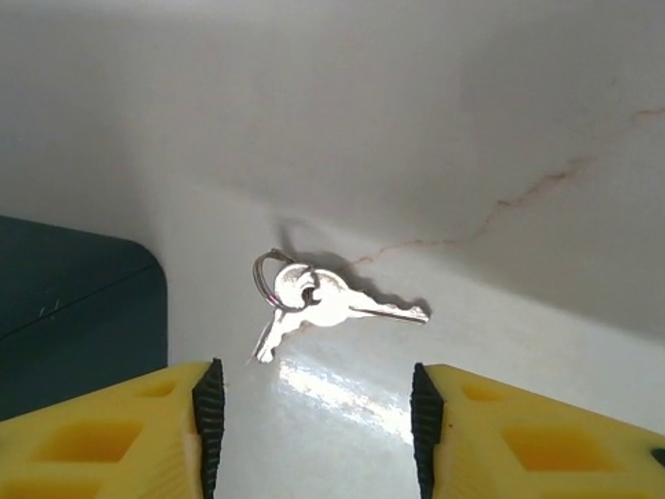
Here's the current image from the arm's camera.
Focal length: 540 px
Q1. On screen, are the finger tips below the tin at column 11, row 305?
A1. Yes.

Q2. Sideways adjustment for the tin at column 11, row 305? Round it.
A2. Left by 6 centimetres.

